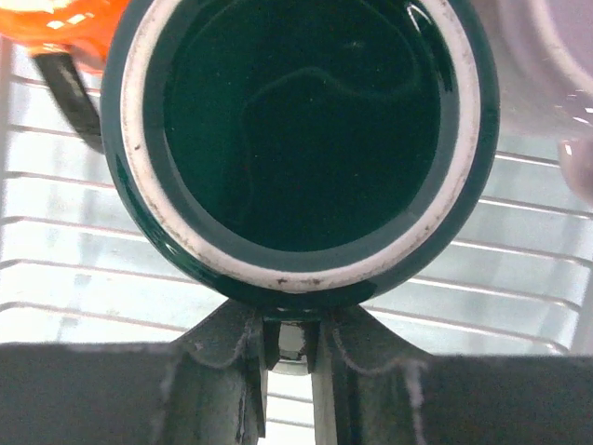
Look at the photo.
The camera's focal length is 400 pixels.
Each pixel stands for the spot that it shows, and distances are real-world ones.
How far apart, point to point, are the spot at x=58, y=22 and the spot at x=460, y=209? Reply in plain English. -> The straight-line distance between the spot at x=58, y=22 and the spot at x=460, y=209 is 5.0 inches.
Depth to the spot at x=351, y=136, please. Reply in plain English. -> The spot at x=351, y=136 has a depth from the camera of 3.7 inches.
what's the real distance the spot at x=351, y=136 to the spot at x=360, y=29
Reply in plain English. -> The actual distance between the spot at x=351, y=136 and the spot at x=360, y=29 is close to 0.9 inches.
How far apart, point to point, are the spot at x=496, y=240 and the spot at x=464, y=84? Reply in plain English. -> Measured in 3D, the distance from the spot at x=496, y=240 to the spot at x=464, y=84 is 7.7 inches.
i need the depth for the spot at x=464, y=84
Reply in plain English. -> The spot at x=464, y=84 lies at roughly 3.4 inches from the camera.
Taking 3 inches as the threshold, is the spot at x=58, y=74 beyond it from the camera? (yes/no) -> Yes
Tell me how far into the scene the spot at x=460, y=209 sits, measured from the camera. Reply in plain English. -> The camera sees the spot at x=460, y=209 at a depth of 3.5 inches.
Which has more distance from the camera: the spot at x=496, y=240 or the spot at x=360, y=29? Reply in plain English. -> Of the pair the spot at x=360, y=29 and the spot at x=496, y=240, the one farther out is the spot at x=496, y=240.
